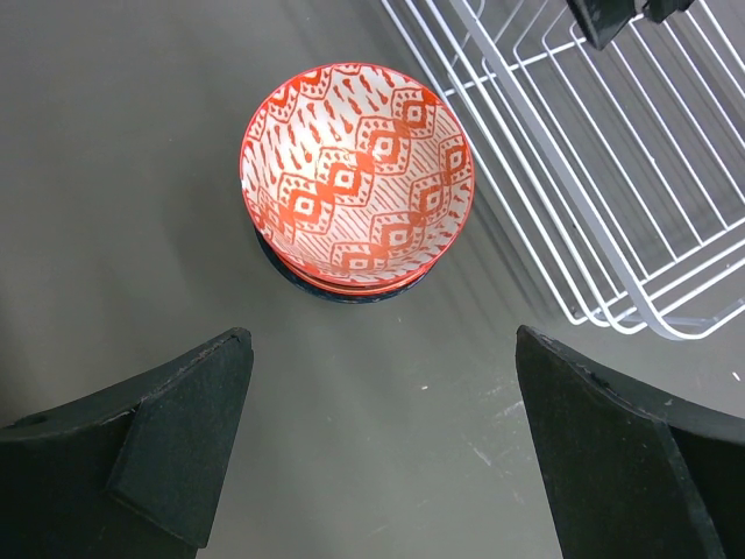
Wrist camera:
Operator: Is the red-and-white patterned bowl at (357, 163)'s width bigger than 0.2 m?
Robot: No
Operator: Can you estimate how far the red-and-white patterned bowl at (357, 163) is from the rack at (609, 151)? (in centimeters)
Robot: 23.0
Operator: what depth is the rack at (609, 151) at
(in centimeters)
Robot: 37.3
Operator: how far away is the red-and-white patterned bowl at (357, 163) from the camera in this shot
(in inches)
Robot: 10.7
